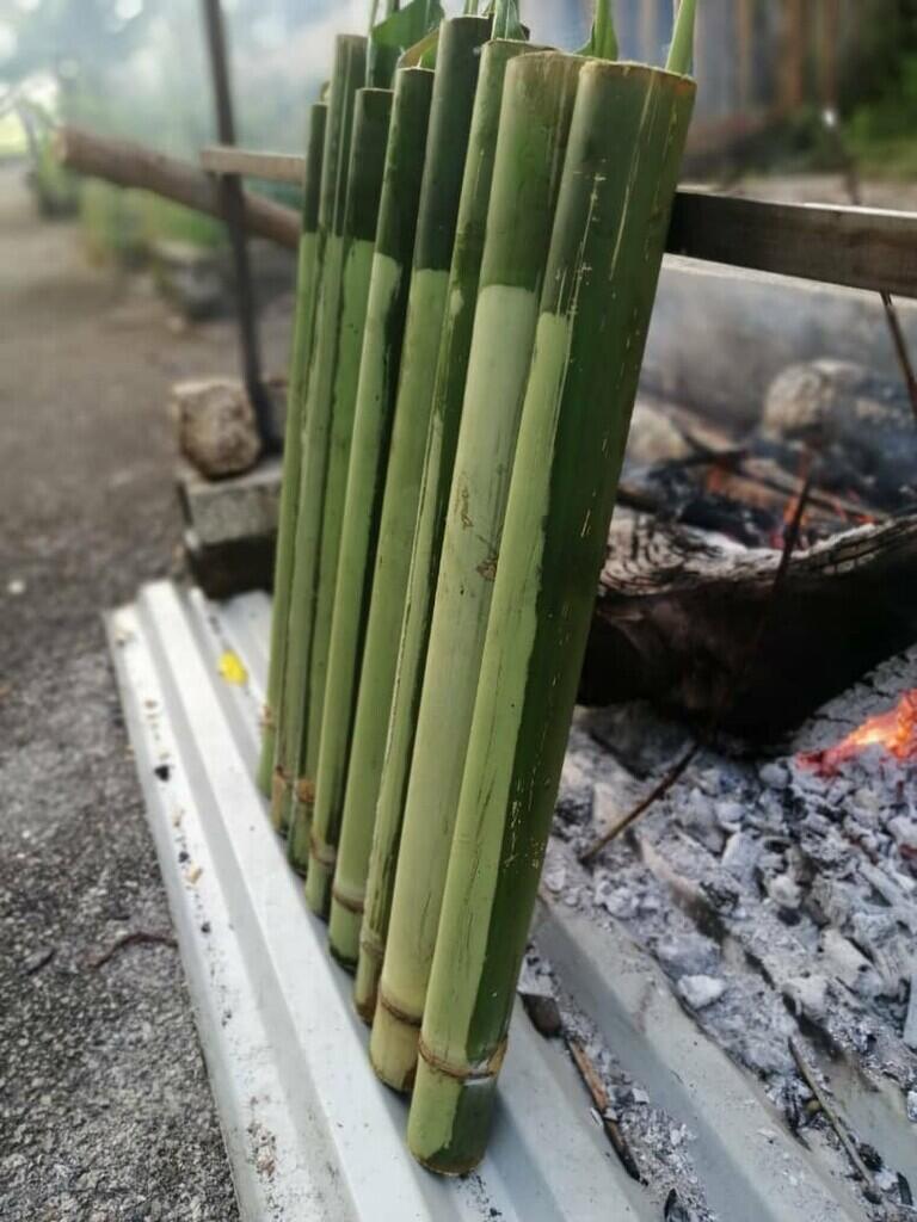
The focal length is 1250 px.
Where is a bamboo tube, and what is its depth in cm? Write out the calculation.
Pixel: (548, 582)
Opposite edges: (437, 1165), (642, 69)
Apparent size = √((642 − 437)² + (1165 − 69)²) = 1115 px
Real size ≈ 68.0 cm
Depth = focal length × real size / apparent size = 1250 × 68.0 / 1115 = 76.2 cm
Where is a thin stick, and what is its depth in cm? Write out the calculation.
Pixel: (733, 687)
Opposite edges: (588, 863), (811, 470)
Apparent size = √((811 − 588)² + (863 − 470)²) = 452 px
Real size ≈ 35.6 cm
Depth = focal length × real size / apparent size = 1250 × 35.6 / 452 = 98.5 cm
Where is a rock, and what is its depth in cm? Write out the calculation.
Pixel: (216, 425)
Opposite edges: (196, 380), (238, 473)
Apparent size = √((238 − 196)² + (473 − 380)²) = 102 px
Real size ≈ 12.0 cm
Depth = focal length × real size / apparent size = 1250 × 12.0 / 102 = 147.1 cm
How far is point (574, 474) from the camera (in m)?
0.748
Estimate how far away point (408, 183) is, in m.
0.836
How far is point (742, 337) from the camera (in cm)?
166.2
